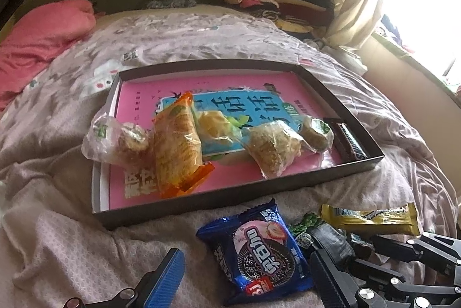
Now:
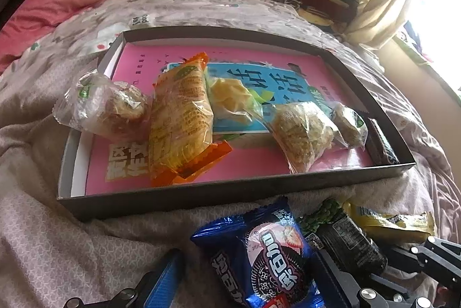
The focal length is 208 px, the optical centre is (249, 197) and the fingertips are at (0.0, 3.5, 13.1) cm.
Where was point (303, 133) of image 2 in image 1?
[272, 147]
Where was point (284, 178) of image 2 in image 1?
[259, 184]
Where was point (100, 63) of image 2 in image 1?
[105, 104]
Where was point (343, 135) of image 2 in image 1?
[310, 142]
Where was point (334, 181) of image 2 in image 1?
[304, 182]
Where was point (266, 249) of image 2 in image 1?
[250, 241]
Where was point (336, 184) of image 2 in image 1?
[307, 184]
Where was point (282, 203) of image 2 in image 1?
[269, 204]
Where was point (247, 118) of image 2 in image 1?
[228, 141]
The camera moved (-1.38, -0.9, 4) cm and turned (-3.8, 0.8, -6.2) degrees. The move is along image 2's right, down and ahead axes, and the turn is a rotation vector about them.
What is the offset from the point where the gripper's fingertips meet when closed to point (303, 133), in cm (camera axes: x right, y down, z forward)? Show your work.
Match in image 1: (272, 147)
Lens distortion: too large to triangulate
Depth ≈ 13.4 cm
Right of the camera ≈ 3.7 cm
Down from the camera ≈ -4.3 cm
From the fingertips = (right, down, depth) - fingertips = (3.7, -4.3, 13.4) - (0.0, 3.5, 13.1) = (3.7, -7.8, 0.3) cm
Between the fingers? no
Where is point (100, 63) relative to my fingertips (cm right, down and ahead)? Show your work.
Match in image 1: (105, 104)
Lens distortion: too large to triangulate
Depth ≈ 11.9 cm
Right of the camera ≈ -13.2 cm
Down from the camera ≈ -11.8 cm
From the fingertips = (right, down, depth) - fingertips = (-13.2, -11.8, 11.9) - (0.0, 3.5, 13.1) = (-13.2, -15.3, -1.2) cm
Between the fingers? no
